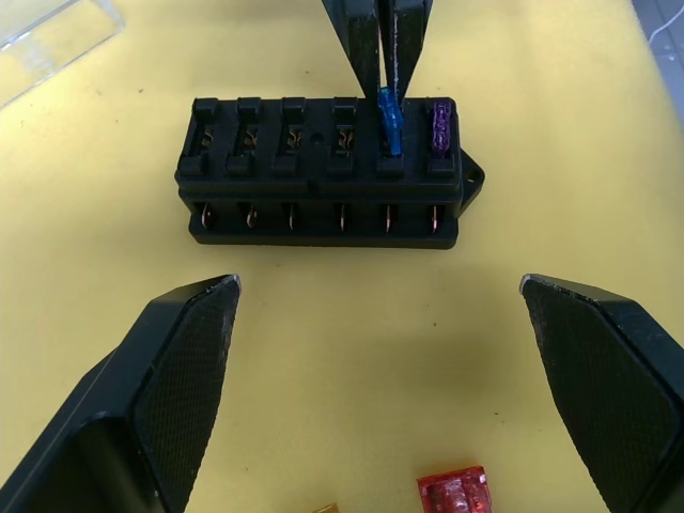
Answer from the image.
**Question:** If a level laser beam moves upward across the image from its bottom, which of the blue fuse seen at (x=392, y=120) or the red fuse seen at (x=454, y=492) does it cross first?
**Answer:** The red fuse

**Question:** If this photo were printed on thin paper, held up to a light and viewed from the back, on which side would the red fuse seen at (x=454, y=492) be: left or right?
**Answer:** Left

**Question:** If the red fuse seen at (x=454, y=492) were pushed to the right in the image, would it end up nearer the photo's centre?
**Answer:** No

